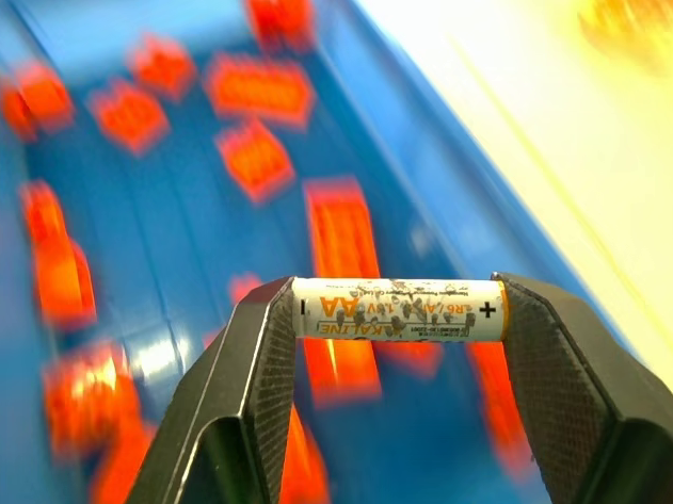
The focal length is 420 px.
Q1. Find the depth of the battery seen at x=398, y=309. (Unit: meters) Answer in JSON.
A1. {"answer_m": 0.092}

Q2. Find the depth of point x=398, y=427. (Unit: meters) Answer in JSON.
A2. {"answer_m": 0.175}

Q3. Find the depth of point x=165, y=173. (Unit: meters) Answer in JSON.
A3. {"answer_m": 0.239}

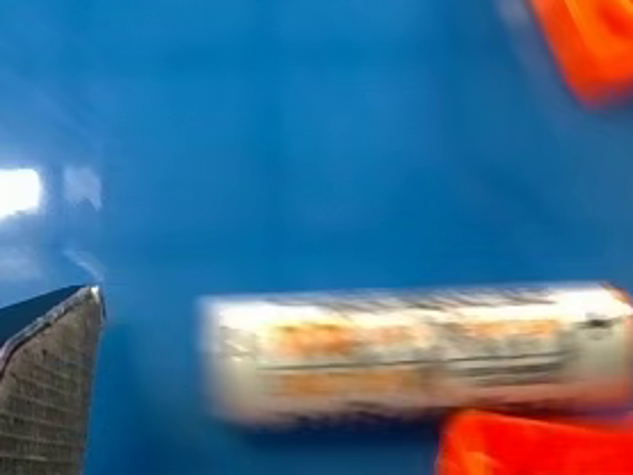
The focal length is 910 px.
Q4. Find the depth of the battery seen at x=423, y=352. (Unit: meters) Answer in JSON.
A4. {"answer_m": 0.107}

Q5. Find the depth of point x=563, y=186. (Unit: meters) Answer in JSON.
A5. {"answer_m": 0.127}

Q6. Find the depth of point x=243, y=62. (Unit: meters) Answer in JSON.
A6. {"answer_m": 0.130}

